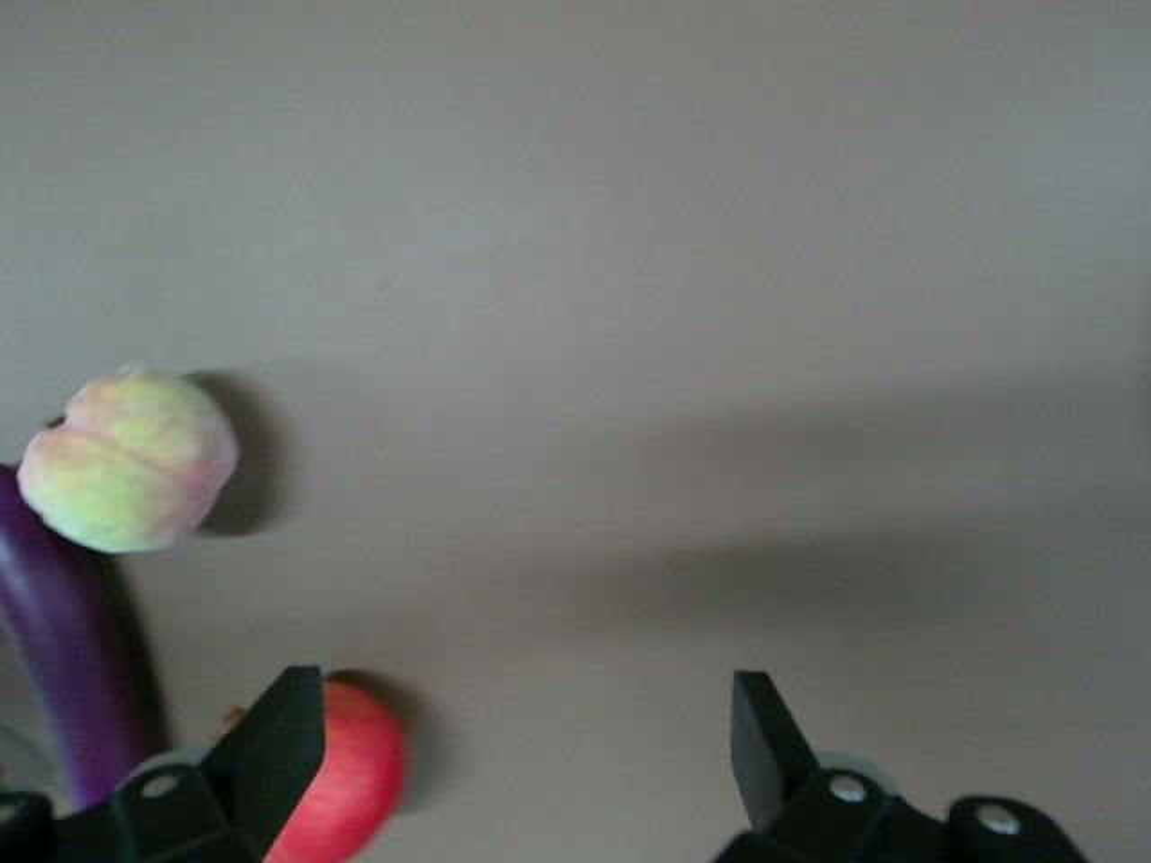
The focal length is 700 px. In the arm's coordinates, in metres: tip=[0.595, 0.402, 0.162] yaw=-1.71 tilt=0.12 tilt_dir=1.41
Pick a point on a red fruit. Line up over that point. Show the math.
Red fruit: at (349, 799)
Going straight down, the gripper lands at: (594, 525)
Gap right in the picture ≈ -0.097 m
Gap up in the picture ≈ -0.102 m
Picture right, in the arm's axes = (cos(yaw), sin(yaw)) = (cos(-1.71), sin(-1.71)) = (-0.139, -0.990)
Picture up, in the arm's axes = (-sin(yaw), cos(yaw)) = (0.990, -0.139)
Move = gap right · picture right + gap up · picture up = -0.097 · (-0.139, -0.990) + (-0.102) · (0.990, -0.139) = (-0.087, 0.110) m
Target = tip + move = (0.595, 0.402) + (-0.087, 0.110) = (0.508, 0.512) m
Length of the move = √((-0.087)² + 0.110²) = 0.140 m
Already lined up (within 0.02 m)? 0.140 ≥ 0.02, so no
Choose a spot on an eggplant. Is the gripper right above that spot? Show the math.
Eggplant: at (62, 615)
Going straight down, the gripper lands at: (594, 525)
Gap right in the picture ≈ -0.245 m
Gap up in the picture ≈ -0.038 m
Picture right, in the arm's axes = (cos(yaw), sin(yaw)) = (cos(-1.71), sin(-1.71)) = (-0.139, -0.990)
Picture up, in the arm's axes = (-sin(yaw), cos(yaw)) = (0.990, -0.139)
Move = gap right · picture right + gap up · picture up = -0.245 · (-0.139, -0.990) + (-0.038) · (0.990, -0.139) = (-0.004, 0.248) m
Target = tip + move = (0.595, 0.402) + (-0.004, 0.248) = (0.591, 0.650) m
Length of the move = √((-0.004)² + 0.248²) = 0.248 m
Lined up (within 0.02 m)? 0.248 ≥ 0.02, so no
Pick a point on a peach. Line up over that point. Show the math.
Peach: at (130, 471)
Going straight down, the gripper lands at: (594, 525)
Gap right in the picture ≈ -0.173 m
Gap up in the picture ≈ 0.036 m
Picture right, in the arm's axes = (cos(yaw), sin(yaw)) = (cos(-1.71), sin(-1.71)) = (-0.139, -0.990)
Picture up, in the arm's axes = (-sin(yaw), cos(yaw)) = (0.990, -0.139)
Move = gap right · picture right + gap up · picture up = -0.173 · (-0.139, -0.990) + 0.036 · (0.990, -0.139) = (0.060, 0.166) m
Target = tip + move = (0.595, 0.402) + (0.060, 0.166) = (0.655, 0.568) m
Length of the move = √(0.060² + 0.166²) = 0.177 m
Already lined up (within 0.02 m)? 0.177 ≥ 0.02, so no
